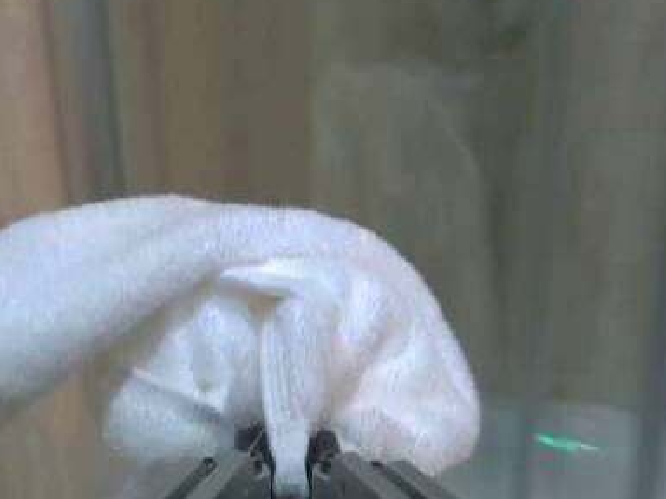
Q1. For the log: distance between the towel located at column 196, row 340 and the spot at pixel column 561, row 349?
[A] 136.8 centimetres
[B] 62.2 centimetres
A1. B

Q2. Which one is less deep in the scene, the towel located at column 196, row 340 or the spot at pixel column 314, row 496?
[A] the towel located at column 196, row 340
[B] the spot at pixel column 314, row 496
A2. B

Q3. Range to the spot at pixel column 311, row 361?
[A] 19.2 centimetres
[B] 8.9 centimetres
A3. A

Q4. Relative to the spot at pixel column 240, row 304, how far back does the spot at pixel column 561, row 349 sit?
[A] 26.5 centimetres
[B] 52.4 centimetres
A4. B

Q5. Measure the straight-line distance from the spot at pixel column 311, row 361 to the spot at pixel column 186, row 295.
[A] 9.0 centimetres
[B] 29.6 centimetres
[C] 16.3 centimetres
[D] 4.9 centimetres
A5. D

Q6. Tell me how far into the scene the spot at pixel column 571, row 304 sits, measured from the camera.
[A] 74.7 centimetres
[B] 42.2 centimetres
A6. A

